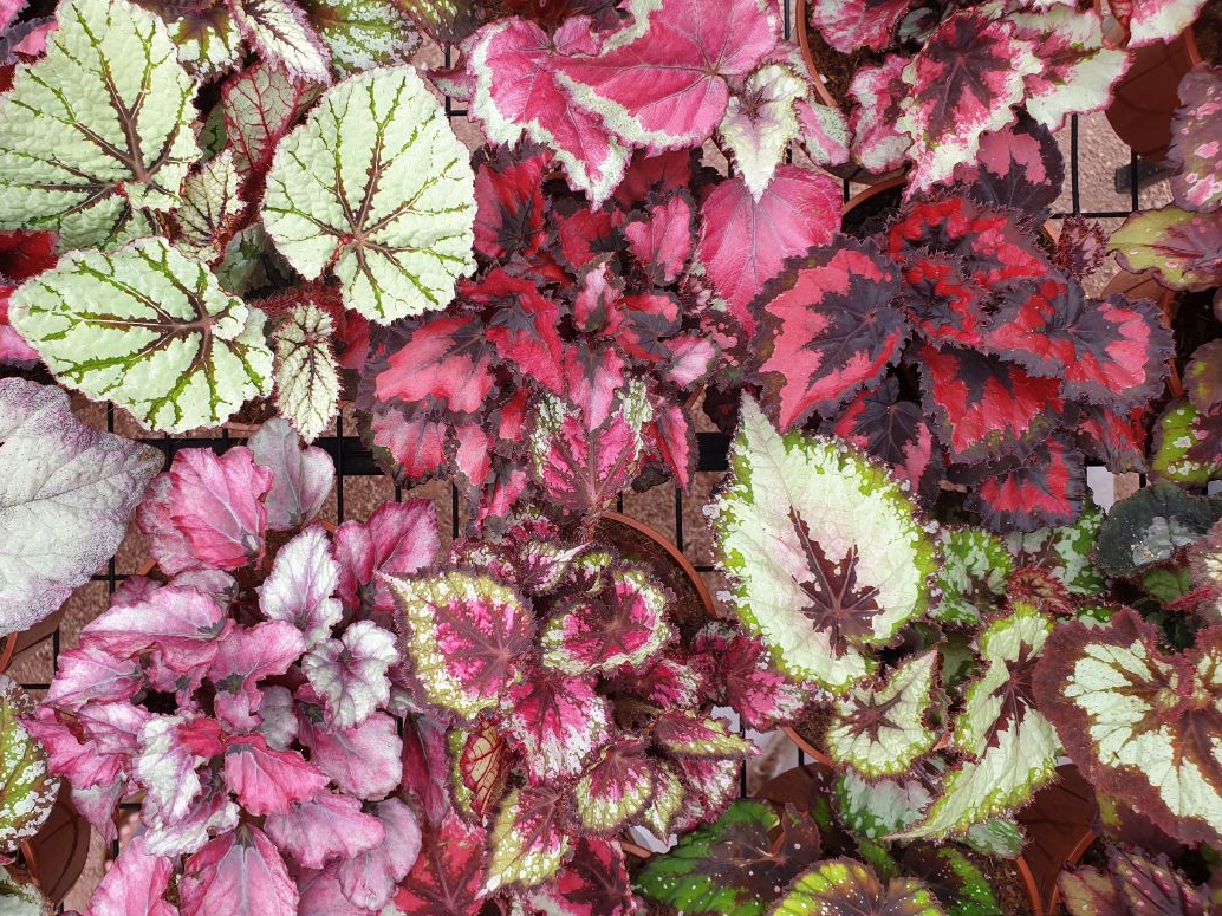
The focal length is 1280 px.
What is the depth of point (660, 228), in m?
0.652
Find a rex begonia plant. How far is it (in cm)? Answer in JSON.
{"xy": [968, 345], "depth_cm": 66.1}
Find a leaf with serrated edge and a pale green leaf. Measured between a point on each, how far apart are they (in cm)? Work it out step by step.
Leaf with serrated edge: at (833, 526), depth ≈ 63.3 cm
Pale green leaf: at (145, 335), depth ≈ 60.9 cm
Offset across the image ≈ 34.5 cm
Depth offset = 63.3 − 60.9 = 2.4 cm
Total distance = √(offset across the image² + depth offset²) = √(34.5² + 2.4²) = 34.6 cm
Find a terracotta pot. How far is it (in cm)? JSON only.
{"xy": [39, 850], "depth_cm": 74.7}
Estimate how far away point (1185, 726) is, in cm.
63.9
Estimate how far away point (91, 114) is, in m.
0.619
